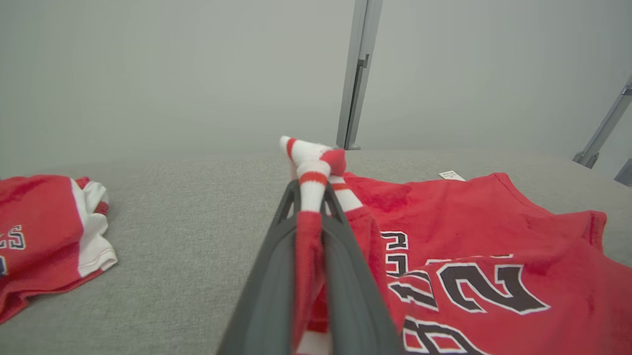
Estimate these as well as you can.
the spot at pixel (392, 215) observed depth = 25.8 cm.
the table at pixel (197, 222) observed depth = 25.0 cm.
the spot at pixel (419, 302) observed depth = 16.9 cm.
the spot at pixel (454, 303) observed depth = 17.4 cm.
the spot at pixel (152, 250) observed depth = 21.7 cm.
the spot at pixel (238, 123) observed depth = 65.5 cm.
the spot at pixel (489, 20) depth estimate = 63.2 cm.
